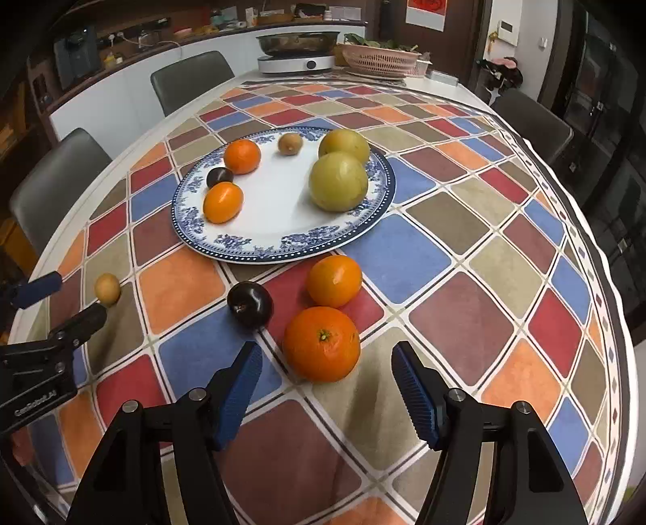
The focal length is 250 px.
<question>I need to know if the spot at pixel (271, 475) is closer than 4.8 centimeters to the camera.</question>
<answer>No.</answer>
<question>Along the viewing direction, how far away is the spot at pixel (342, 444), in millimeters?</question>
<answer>The spot at pixel (342, 444) sits about 114 millimeters away.</answer>
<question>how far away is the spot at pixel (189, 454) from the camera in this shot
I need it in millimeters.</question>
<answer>46 millimeters.</answer>
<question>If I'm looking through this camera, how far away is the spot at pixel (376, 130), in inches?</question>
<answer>It's roughly 12.1 inches from the lens.</answer>
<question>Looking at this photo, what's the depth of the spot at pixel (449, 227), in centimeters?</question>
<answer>The depth is 20.3 centimeters.</answer>
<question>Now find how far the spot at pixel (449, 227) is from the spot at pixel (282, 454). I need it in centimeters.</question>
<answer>About 21.7 centimeters, straight-line.</answer>
